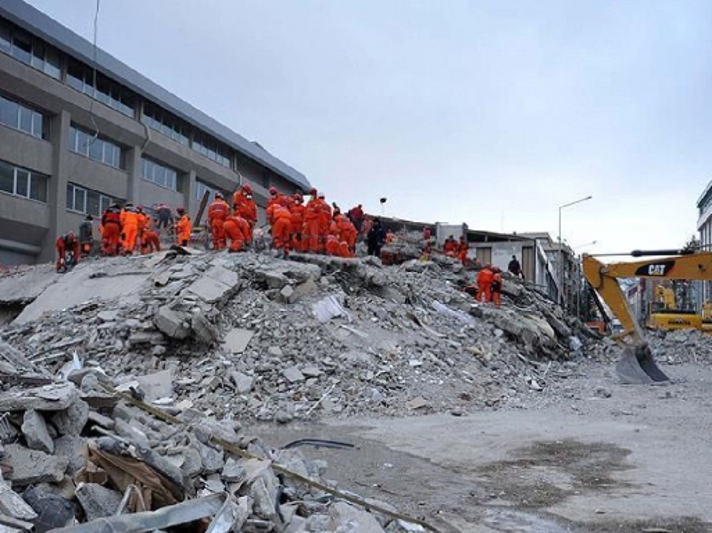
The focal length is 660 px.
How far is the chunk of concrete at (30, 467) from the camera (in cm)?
360.5
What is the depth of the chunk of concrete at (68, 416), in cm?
416.0
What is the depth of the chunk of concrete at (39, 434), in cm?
389.3
